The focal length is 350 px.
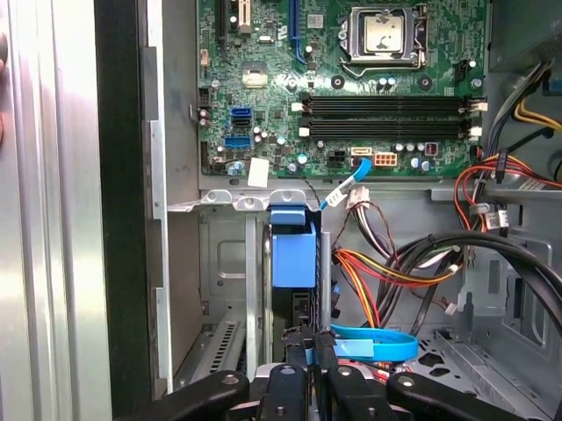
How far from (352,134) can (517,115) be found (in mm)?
129

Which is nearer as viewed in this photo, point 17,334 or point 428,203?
point 428,203

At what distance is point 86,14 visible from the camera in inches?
12.39

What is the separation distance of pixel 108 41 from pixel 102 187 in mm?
62

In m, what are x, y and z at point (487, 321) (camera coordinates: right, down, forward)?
(0.177, 0.092, 0.294)

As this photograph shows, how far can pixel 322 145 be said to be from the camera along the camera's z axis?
0.295 m

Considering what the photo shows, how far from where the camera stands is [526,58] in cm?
27.4

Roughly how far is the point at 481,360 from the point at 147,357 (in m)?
0.266

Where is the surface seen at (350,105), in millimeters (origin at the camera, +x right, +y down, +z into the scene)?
(60, -93, 296)

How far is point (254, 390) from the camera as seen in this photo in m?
0.107

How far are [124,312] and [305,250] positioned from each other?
3.47 inches

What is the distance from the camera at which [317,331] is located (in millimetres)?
179

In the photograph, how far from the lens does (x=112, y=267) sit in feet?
0.508

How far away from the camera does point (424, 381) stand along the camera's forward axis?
106 millimetres

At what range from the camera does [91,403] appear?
1.139 ft

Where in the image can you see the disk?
(291,254)

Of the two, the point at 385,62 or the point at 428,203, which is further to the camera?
the point at 428,203

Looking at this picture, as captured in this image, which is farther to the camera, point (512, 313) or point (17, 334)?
point (17, 334)
